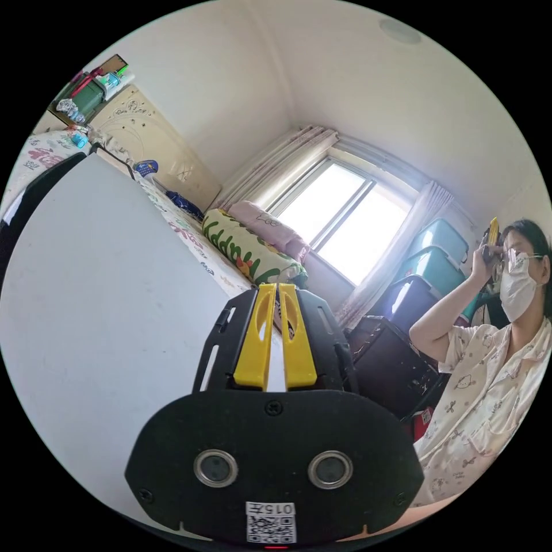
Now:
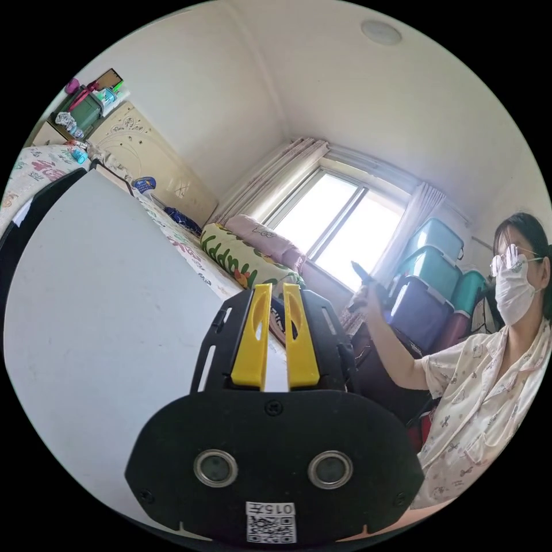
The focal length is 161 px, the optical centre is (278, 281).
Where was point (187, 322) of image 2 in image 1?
[193, 320]
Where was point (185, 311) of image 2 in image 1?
[190, 308]
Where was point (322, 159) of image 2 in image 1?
[331, 149]
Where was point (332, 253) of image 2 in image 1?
[335, 245]
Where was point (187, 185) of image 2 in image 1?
[190, 169]
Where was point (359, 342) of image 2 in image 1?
[358, 337]
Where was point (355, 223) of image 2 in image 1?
[361, 216]
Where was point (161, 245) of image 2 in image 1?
[163, 233]
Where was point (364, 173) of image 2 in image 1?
[372, 166]
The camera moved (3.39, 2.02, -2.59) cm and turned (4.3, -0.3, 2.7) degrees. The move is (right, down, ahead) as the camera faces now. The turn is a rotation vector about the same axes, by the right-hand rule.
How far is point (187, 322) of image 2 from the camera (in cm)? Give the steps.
Match in image 1: (193, 320)
Lens distortion: too large to triangulate
Depth by eye ≈ 32.0 cm
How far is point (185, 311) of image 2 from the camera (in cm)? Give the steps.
Match in image 1: (190, 308)
Lens distortion: too large to triangulate
Depth by eye ≈ 34.8 cm
